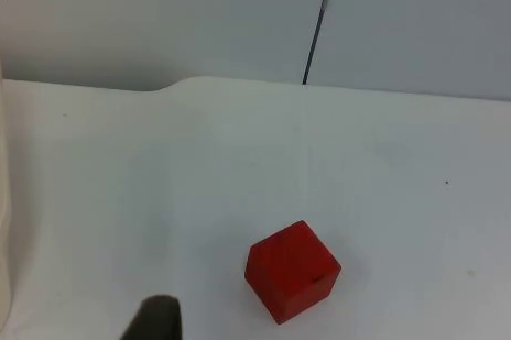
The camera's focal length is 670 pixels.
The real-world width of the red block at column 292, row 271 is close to 0.07 metres.
